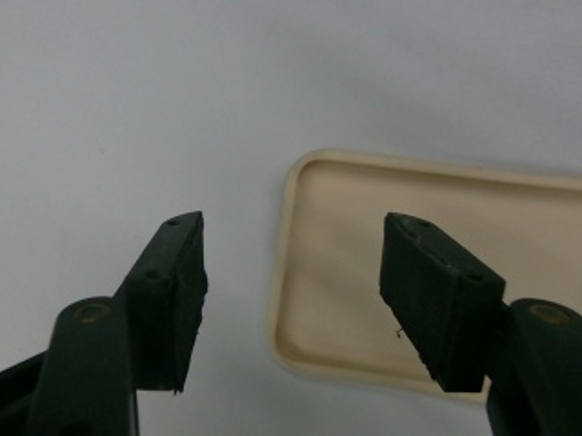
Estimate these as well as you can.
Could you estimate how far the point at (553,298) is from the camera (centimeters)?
14.8 centimetres
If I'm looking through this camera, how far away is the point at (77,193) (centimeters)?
15.1 centimetres
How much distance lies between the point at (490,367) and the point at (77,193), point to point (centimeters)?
14.9 centimetres
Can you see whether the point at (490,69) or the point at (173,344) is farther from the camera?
the point at (490,69)
